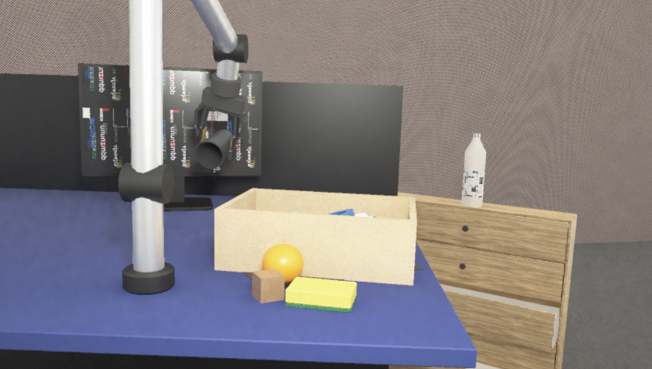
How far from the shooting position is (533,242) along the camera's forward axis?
2.22m

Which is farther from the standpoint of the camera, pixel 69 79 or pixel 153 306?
pixel 69 79

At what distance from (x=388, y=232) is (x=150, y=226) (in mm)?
417

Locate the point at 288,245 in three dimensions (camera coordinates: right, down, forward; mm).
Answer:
(-68, 110, 994)

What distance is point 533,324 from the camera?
2139mm

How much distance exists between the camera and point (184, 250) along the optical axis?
1190 millimetres

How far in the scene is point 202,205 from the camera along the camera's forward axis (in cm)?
163.9

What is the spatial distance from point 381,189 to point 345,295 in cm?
101.1

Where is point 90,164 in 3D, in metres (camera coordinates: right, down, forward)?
(-0.683, -0.058, 1.593)

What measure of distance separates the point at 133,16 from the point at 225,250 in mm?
448

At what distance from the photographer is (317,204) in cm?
127.1

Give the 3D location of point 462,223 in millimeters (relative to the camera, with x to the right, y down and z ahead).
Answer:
(584, 168, 2365)

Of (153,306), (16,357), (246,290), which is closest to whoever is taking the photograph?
(153,306)

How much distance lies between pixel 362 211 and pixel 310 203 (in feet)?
0.40

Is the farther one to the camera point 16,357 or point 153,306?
point 16,357

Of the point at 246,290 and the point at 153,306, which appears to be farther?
the point at 246,290

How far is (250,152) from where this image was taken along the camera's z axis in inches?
67.02

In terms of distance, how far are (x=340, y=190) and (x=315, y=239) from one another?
2.747 ft

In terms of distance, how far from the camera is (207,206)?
5.348 ft

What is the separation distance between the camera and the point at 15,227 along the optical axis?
1.35 metres

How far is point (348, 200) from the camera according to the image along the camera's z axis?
1.26m

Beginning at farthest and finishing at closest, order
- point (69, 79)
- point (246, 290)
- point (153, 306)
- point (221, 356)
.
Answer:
point (69, 79)
point (246, 290)
point (153, 306)
point (221, 356)

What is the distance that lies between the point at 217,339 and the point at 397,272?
381 mm
